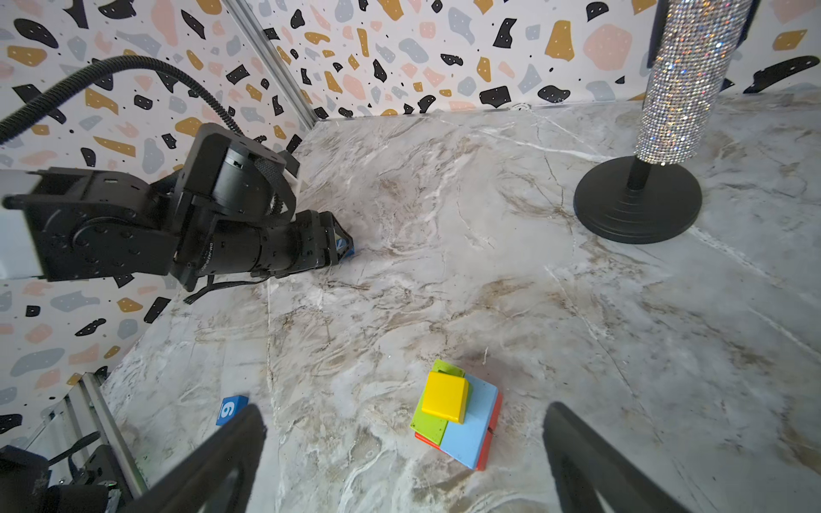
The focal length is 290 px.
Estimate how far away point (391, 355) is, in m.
0.340
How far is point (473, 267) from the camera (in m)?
0.363
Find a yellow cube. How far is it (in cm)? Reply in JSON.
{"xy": [446, 389], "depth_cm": 22.4}
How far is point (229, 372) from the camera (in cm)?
42.2
